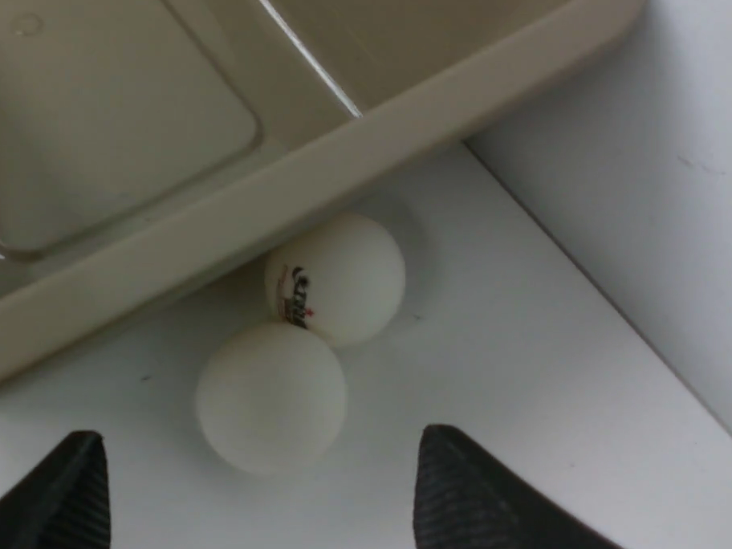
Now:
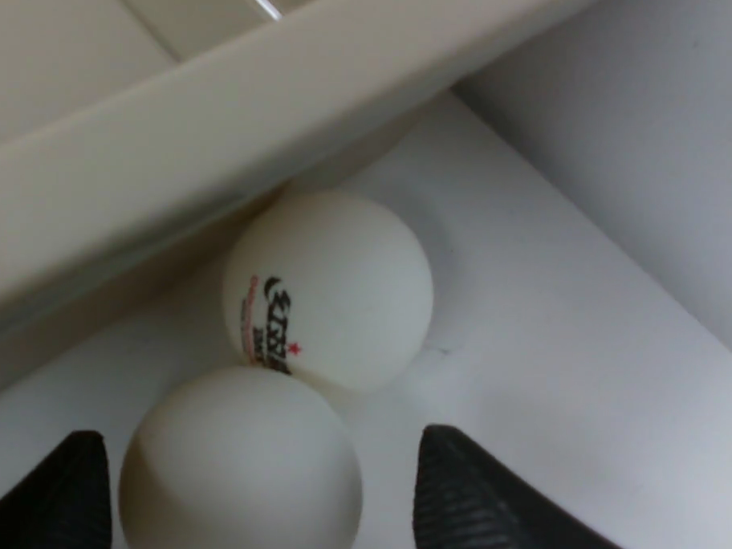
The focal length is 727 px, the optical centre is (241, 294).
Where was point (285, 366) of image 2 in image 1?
[303, 323]
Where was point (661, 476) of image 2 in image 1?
[562, 412]
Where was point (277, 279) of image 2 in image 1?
[301, 268]
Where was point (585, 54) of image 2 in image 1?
[538, 110]
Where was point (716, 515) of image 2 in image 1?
[598, 441]
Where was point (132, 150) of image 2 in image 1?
[231, 222]
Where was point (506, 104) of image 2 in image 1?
[485, 138]
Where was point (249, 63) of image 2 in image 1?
[287, 176]
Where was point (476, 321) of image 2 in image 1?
[444, 300]
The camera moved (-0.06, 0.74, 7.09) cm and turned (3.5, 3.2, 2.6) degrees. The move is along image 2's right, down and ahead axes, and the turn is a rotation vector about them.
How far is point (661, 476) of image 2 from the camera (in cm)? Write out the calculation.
Same point in image 1: (562, 412)
Lens distortion: small
Without the rotation = (562, 412) rotated by (-3.5, -3.2, -2.6) degrees = (524, 441)
Parallax in x = 524 - 661 = -137 px
Pixels from centre = 524 - 241 = 283 px
Depth = (focal length * move right - pixels from centre * move ahead) / parallax = (727 * (-0.06) - 283 * 7.09) / (-137) = (-43.62 - 2006.47) / (-137) = -2050.09 / (-137) = 15.0 cm
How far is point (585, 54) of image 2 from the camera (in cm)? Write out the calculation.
Same point in image 1: (538, 110)
Lens distortion: small
Without the rotation = (538, 110) rotated by (-3.5, -3.2, -2.6) degrees = (481, 148)
Parallax in x = 481 - 585 = -104 px
Pixels from centre = 481 - 241 = 240 px
Depth = (focal length * move right - pixels from centre * move ahead) / parallax = (727 * (-0.06) - 240 * 7.09) / (-104) = (-43.62 - 1701.6) / (-104) = -1745.22 / (-104) = 16.8 cm
